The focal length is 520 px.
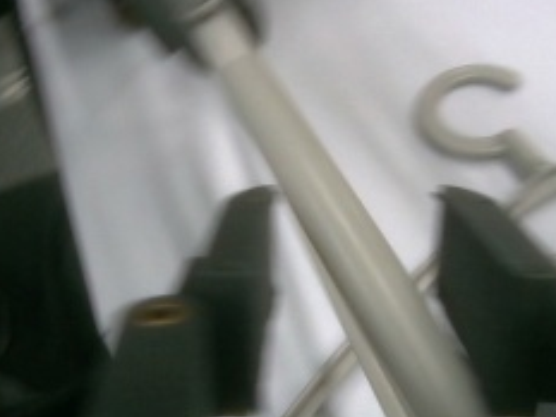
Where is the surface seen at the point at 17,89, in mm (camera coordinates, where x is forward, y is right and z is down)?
(1307, -639, -293)

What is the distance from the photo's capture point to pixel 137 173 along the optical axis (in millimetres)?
301

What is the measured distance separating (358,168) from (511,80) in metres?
0.099

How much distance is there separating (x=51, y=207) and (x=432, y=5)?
12.19 inches

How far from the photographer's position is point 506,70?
28.0 centimetres

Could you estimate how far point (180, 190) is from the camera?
290 millimetres

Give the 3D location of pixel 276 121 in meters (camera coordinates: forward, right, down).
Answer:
(0.108, 0.000, -0.018)

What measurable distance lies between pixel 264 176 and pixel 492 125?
124 mm

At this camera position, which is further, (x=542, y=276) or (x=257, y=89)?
(x=257, y=89)

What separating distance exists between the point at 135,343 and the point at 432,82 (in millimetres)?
261

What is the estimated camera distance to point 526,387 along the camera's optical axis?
0.074 m

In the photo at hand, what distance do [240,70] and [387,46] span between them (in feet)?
0.724

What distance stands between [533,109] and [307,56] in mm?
135

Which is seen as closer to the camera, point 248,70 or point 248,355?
point 248,355

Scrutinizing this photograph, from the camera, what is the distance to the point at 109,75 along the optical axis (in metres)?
0.346

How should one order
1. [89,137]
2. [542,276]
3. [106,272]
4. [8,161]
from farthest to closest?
[8,161] > [89,137] > [106,272] > [542,276]

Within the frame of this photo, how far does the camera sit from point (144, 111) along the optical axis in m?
0.325

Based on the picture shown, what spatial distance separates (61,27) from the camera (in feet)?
1.248

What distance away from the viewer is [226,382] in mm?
74

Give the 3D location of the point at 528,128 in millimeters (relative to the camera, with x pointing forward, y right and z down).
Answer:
(263, 131, -42)

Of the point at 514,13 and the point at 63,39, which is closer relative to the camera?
the point at 514,13

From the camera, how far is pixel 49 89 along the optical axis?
352 mm

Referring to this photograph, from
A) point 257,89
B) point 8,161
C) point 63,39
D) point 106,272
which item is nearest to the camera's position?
point 257,89
